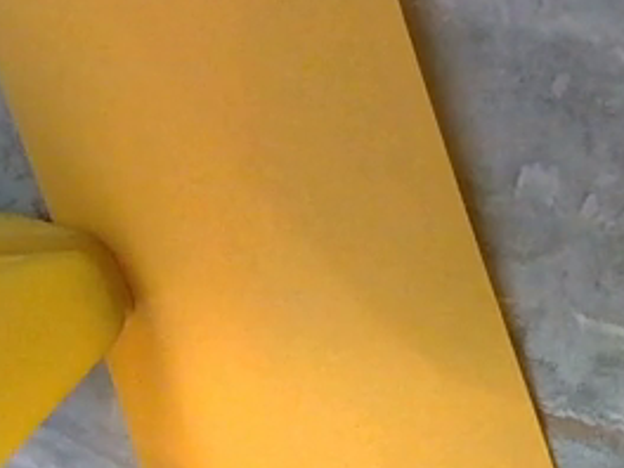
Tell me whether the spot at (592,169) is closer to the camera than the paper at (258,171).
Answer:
Yes
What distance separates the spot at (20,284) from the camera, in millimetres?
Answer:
138
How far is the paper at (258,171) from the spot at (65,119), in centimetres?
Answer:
4.7
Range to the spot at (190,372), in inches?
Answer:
5.8
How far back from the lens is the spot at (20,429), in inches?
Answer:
5.4
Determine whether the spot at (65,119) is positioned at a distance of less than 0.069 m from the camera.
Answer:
No
